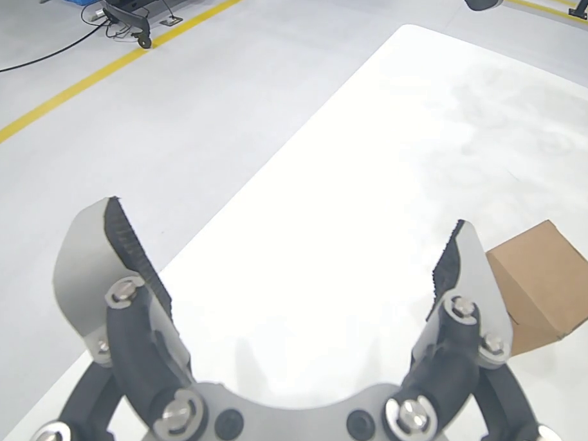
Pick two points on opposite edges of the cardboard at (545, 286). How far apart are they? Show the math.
True span ~ 8.5 cm
Opposite edges: (518, 235), (569, 333)
Span in pixels = sqrt((569 - 518)**2 + (333 - 235)**2) = 110 px
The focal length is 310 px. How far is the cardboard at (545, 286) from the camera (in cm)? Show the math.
Depth = focal length * true span / span in pixels = 310 * 8.5 / 110 = 24.0 cm
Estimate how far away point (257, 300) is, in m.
0.300
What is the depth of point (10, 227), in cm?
106.3
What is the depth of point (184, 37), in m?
1.869
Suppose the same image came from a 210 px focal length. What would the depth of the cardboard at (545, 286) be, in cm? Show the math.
Depth = focal length * true span / span in pixels = 210 * 8.5 / 110 = 16.2 cm
